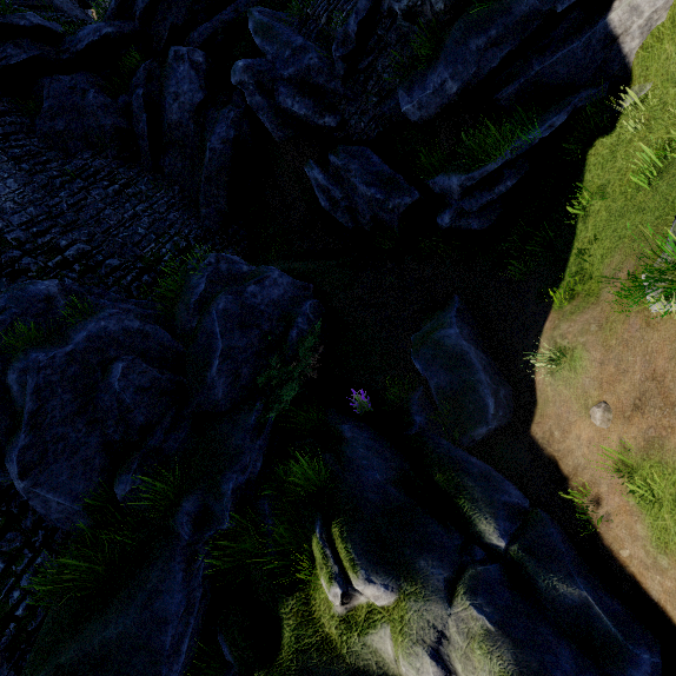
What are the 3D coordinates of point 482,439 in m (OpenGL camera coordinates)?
(2.65, -1.88, -6.82)

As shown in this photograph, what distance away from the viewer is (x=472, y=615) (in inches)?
172

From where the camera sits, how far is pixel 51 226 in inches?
476

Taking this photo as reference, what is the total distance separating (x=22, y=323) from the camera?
8200 millimetres

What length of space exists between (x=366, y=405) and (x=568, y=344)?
377 centimetres

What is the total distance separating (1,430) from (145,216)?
9.39 metres

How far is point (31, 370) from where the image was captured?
23.8 ft

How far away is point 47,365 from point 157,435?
2434 mm

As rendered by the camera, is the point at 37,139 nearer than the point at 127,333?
No

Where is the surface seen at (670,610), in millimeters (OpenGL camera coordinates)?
(3879, -3184, -4256)

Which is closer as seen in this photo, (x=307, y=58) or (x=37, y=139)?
(x=307, y=58)

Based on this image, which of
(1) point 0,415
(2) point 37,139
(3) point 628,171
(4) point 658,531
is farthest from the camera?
(2) point 37,139

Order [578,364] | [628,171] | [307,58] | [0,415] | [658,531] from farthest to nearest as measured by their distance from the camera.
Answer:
[307,58], [0,415], [628,171], [578,364], [658,531]

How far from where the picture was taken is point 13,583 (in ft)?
25.6

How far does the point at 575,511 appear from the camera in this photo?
541 cm

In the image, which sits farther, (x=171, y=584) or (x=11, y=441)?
(x=11, y=441)

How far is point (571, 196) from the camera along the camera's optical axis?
284 inches

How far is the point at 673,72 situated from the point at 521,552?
739 centimetres

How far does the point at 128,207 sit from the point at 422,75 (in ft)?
36.5

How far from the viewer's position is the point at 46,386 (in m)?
7.29

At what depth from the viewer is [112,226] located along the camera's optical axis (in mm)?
13448

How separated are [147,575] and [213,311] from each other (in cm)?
515

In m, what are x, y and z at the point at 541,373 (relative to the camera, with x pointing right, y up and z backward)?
(3.55, -0.64, -6.53)
